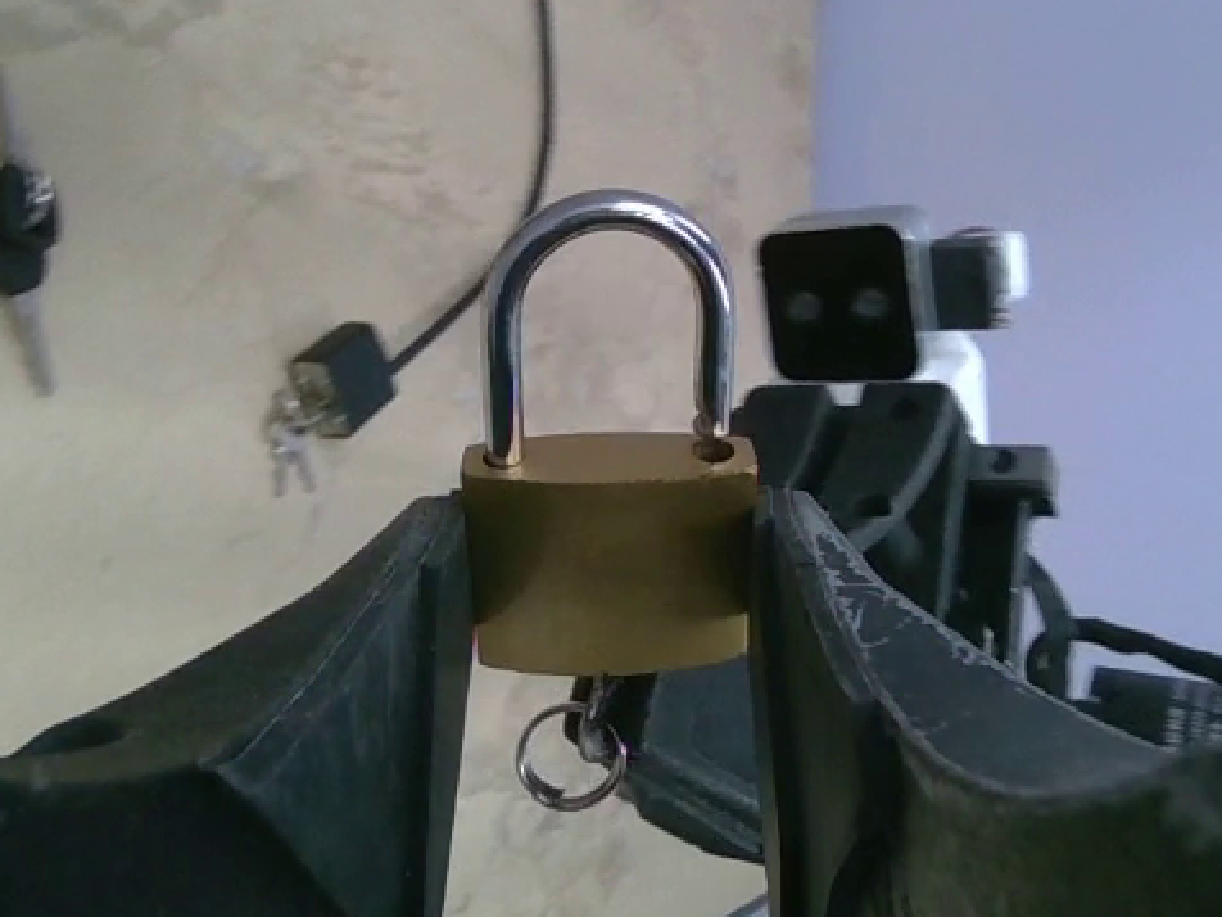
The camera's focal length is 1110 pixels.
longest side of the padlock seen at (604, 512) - 59 millimetres
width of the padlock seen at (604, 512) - 31 millimetres
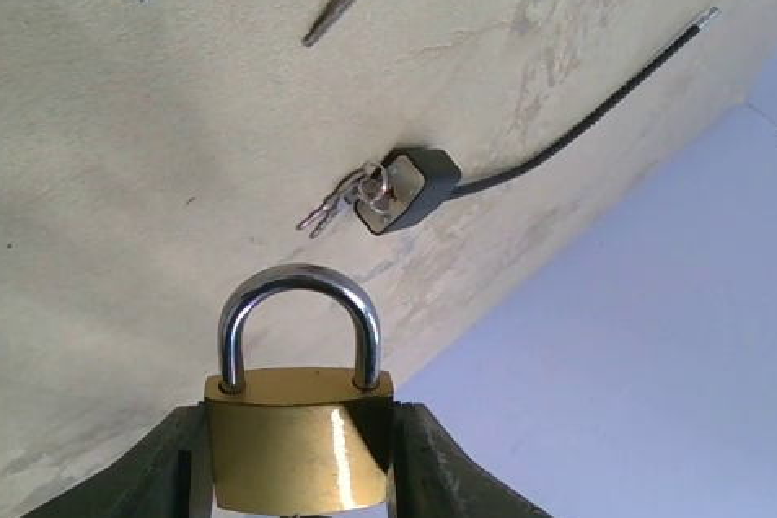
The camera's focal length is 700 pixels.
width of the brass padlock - 37 millimetres
